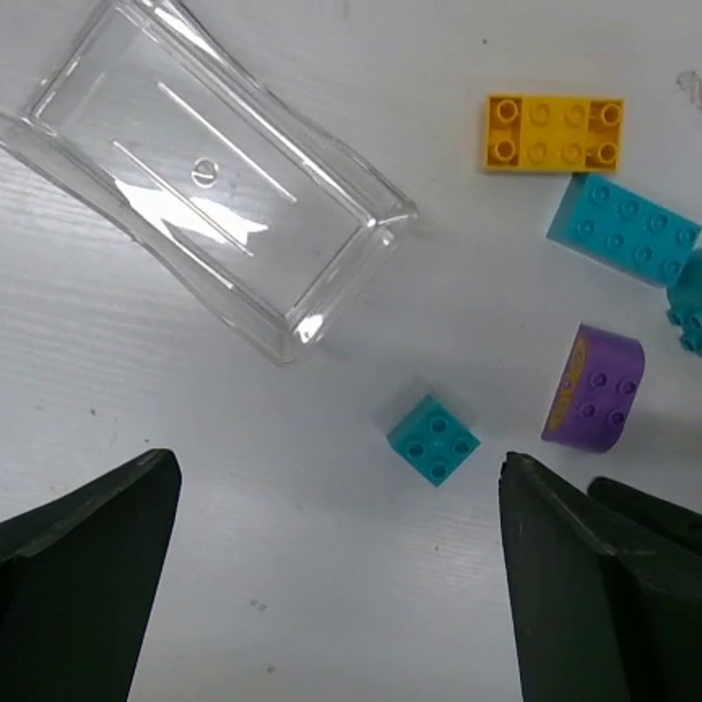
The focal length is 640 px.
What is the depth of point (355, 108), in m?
0.286
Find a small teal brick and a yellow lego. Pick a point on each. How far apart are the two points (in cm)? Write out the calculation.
Small teal brick: pixel (613, 226), depth ≈ 29.4 cm
Yellow lego: pixel (537, 134), depth ≈ 28.0 cm
Gap across the image ≈ 5.4 cm
Depth gap = 29.4 − 28.0 = 1.4 cm
Straight-line distance = √(gap across the image² + depth gap²) = √(5.4² + 1.4²) = 5.6 cm
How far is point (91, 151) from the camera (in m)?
0.278
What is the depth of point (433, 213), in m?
0.301
